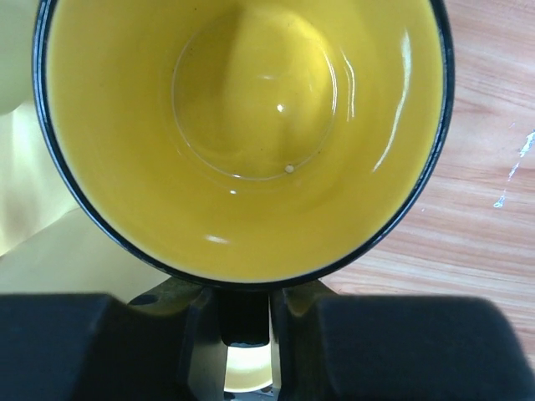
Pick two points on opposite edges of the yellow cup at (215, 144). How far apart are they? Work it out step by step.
Physical span ≈ 9.0 cm
Edge pixels: (48, 144), (441, 144)
Apparent span = 441 - 48 = 393 px
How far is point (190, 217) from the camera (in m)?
0.09
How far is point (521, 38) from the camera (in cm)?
14.0
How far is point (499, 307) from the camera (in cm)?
19.0
